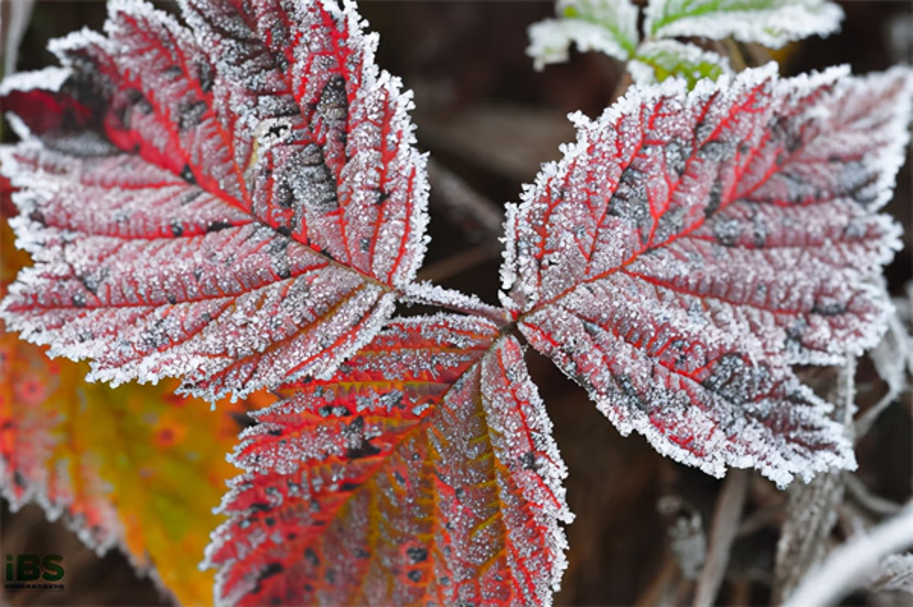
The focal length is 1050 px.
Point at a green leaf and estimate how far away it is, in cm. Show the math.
Location: (676, 63)
Edge pixels: (630, 63), (728, 64)
Size in the image = √((728 − 630)² + (64 − 63)²) = 98 px
Physical size ≈ 1.6 cm
Depth = focal length × physical size ÷ size in the image = 1050 × 1.6 ÷ 98 = 17.1 cm
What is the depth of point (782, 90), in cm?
14.9
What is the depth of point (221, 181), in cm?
15.9
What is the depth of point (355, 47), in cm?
14.7
